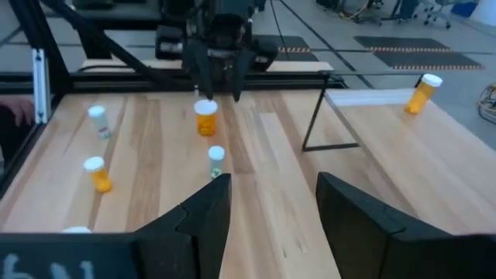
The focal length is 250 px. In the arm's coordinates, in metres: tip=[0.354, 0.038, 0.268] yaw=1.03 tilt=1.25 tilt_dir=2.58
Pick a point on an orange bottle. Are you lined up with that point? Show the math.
Orange bottle: at (206, 117)
Where the gripper would land, going straight down: below the picture
Gap right in the picture ≈ -0.088 m
Gap up in the picture ≈ 0.346 m
Picture right, in the arm's axes = (cos(yaw), sin(yaw)) = (cos(1.03), sin(1.03)) = (0.515, 0.857)
Picture up, in the arm's axes = (-sin(yaw), cos(yaw)) = (-0.857, 0.515)
Move = gap right × picture right + gap up × picture up = -0.088 × (0.515, 0.857) + 0.346 × (-0.857, 0.515) = (-0.342, 0.103) m
Target = tip + move = (0.354, 0.038) + (-0.342, 0.103) = (0.012, 0.141) m
Distance to move = √((-0.342)² + 0.103²) = 0.357 m
Lined up (within 0.02 m)? 0.357 ≥ 0.02, so no
